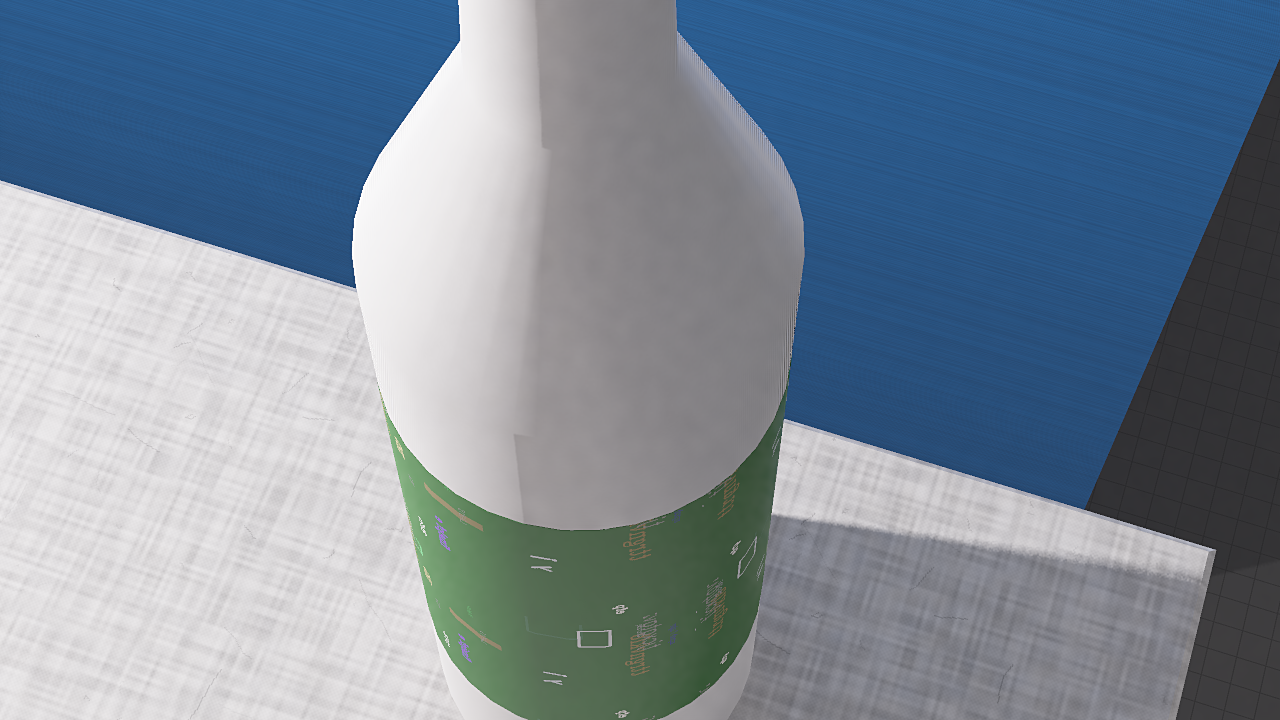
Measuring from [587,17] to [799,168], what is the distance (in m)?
0.819

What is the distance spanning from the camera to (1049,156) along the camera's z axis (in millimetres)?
1032

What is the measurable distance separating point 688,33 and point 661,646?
0.631 m

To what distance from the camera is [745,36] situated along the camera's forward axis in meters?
1.031

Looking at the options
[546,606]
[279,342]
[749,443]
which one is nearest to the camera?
[749,443]

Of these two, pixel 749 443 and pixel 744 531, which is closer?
pixel 749 443

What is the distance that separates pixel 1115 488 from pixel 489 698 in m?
1.089

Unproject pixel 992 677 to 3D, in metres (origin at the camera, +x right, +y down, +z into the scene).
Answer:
(0.084, 0.076, 0.535)

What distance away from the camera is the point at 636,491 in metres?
0.378

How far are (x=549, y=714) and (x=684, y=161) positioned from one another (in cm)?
18.2

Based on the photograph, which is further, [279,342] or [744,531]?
[279,342]

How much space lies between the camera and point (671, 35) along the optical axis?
317mm

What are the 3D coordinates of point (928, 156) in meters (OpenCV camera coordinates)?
(0.137, -0.097, 1.065)

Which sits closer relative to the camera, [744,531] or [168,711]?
[744,531]

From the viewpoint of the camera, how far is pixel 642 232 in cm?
33.5

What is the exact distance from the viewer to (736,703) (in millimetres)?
531

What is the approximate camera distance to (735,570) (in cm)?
44.2

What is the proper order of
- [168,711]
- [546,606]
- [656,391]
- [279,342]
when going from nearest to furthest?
1. [656,391]
2. [546,606]
3. [168,711]
4. [279,342]

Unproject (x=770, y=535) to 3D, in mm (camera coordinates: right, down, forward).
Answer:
(32, 43, 552)

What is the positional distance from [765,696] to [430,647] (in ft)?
0.267

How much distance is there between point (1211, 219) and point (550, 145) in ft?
4.484

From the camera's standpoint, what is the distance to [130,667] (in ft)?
1.759

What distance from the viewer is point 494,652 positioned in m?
0.459
